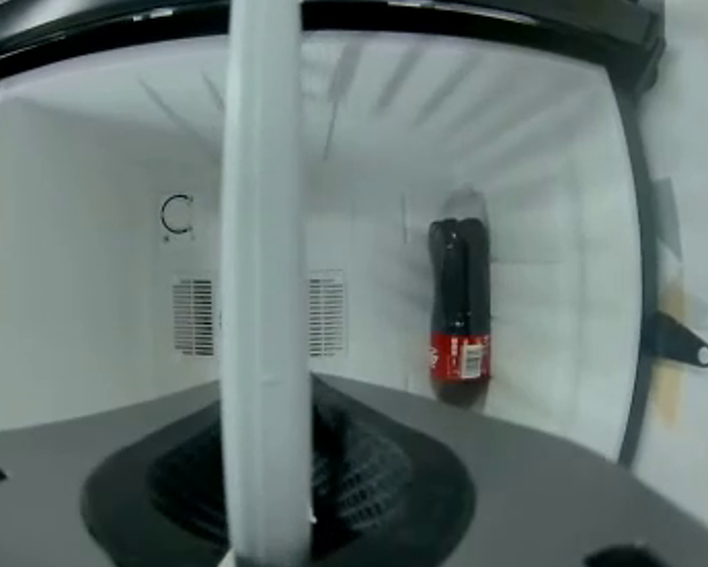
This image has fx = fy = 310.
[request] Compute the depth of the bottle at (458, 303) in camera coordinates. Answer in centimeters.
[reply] 31.3 cm
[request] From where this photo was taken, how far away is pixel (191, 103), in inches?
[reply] 6.2 in
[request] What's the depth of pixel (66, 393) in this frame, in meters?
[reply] 0.172 m
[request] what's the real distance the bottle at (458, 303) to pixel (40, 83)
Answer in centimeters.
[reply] 37.7 cm
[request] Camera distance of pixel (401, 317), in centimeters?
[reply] 35.6 cm
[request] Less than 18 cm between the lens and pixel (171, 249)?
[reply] no
